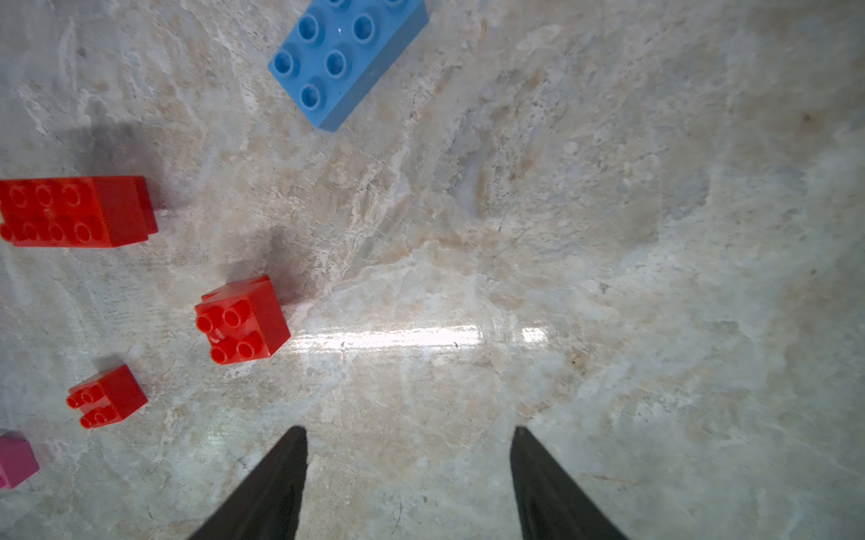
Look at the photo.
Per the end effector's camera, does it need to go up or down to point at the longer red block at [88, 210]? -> up
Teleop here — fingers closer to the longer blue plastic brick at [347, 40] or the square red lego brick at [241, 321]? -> square red lego brick
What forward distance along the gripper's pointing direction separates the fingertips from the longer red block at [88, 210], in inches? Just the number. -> 3.0
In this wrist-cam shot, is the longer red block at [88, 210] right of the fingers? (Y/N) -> N.
